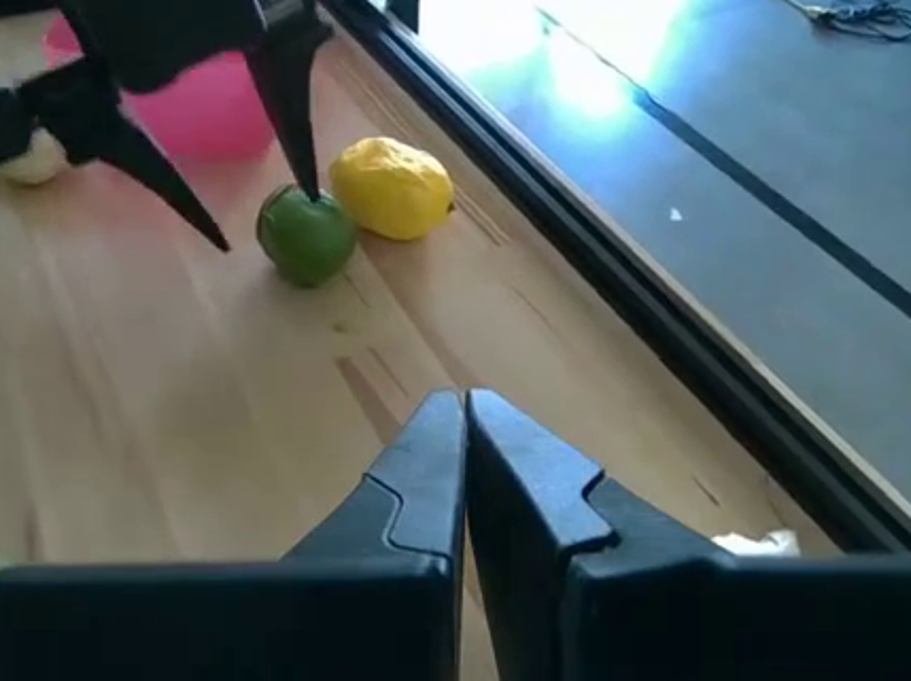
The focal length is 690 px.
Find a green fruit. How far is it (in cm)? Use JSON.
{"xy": [306, 234], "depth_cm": 33.0}
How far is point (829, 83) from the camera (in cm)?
221.8
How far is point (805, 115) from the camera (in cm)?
208.7
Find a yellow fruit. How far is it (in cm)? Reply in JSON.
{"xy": [387, 179], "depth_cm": 34.6}
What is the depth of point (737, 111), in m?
2.079
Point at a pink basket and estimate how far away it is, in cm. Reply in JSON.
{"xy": [204, 117], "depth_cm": 39.2}
